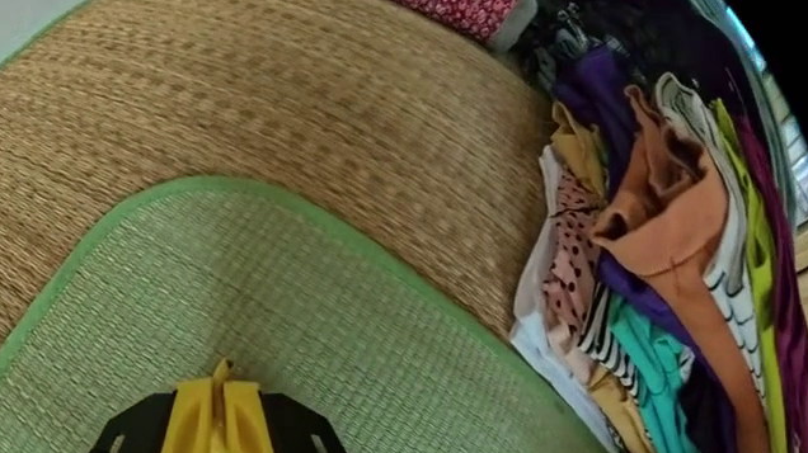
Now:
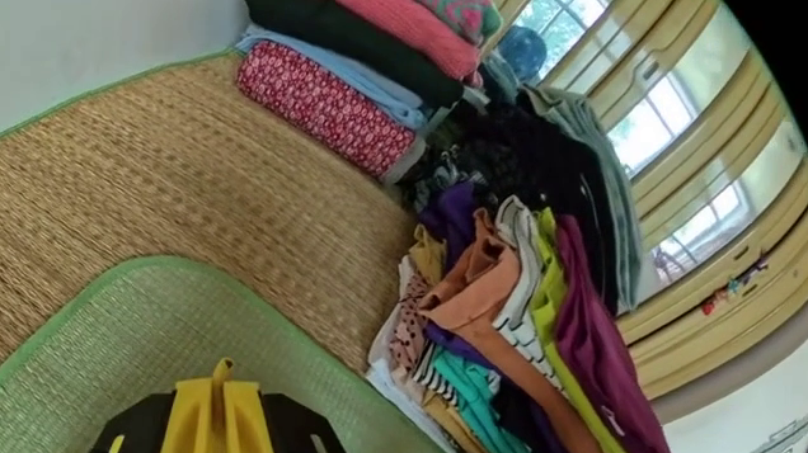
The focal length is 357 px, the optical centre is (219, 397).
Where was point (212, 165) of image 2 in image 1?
[249, 43]
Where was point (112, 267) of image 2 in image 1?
[109, 211]
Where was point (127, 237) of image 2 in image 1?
[130, 164]
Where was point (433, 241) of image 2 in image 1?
[581, 127]
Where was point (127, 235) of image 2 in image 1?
[130, 160]
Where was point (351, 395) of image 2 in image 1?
[488, 372]
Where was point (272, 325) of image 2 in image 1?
[362, 263]
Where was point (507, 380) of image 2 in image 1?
[704, 364]
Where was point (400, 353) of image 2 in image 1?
[560, 301]
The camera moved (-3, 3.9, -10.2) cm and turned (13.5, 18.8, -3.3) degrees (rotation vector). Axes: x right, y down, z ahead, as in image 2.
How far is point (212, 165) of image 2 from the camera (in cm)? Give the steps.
In image 1: (249, 43)
Lens distortion: too large to triangulate
Depth by eye ≈ 36.0 cm
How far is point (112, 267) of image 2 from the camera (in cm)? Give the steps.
In image 1: (109, 211)
Lens distortion: too large to triangulate
Depth by eye ≈ 27.7 cm
